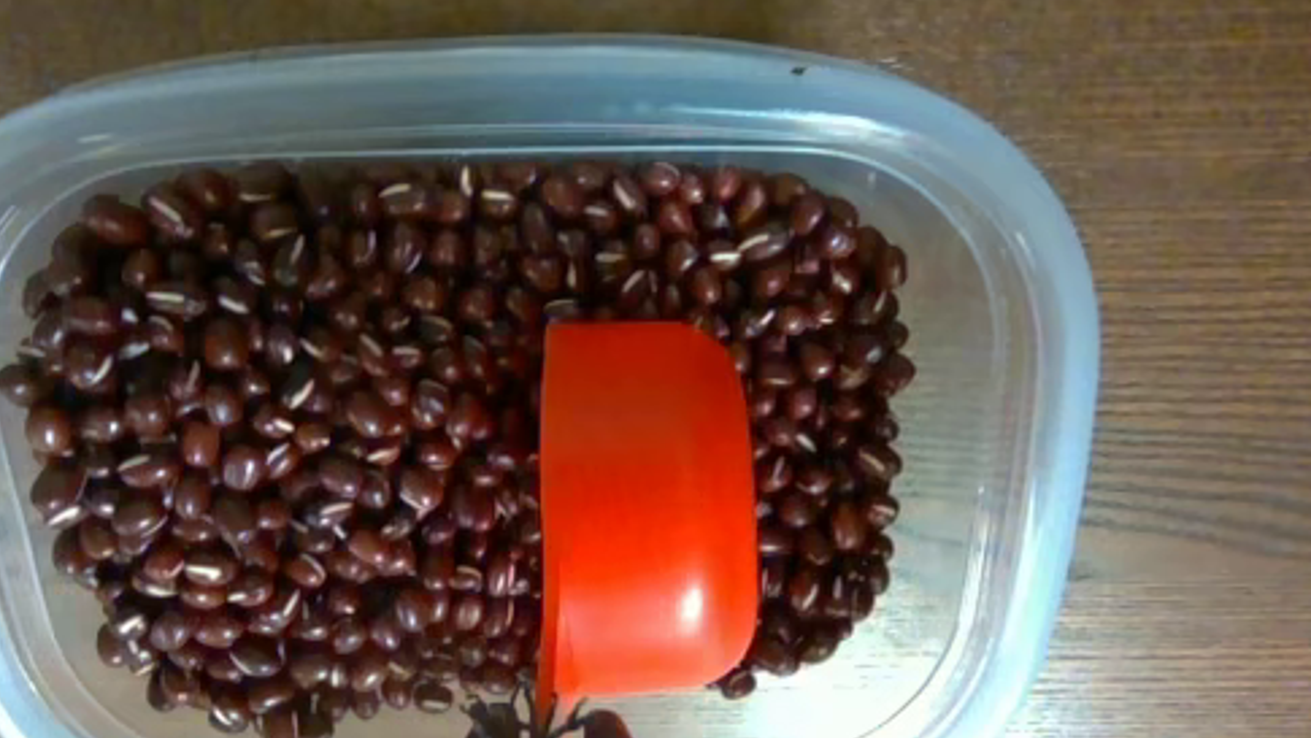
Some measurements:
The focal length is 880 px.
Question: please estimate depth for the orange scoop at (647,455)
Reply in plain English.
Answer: Looking through the camera, the orange scoop at (647,455) is about 11.8 centimeters away.

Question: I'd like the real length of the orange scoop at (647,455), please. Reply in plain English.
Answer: Based on the photo, the length of the orange scoop at (647,455) is estimated at 5.1 centimeters.

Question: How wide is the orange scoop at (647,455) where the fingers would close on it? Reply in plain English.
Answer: The orange scoop at (647,455) has a width of 2.8 centimeters.

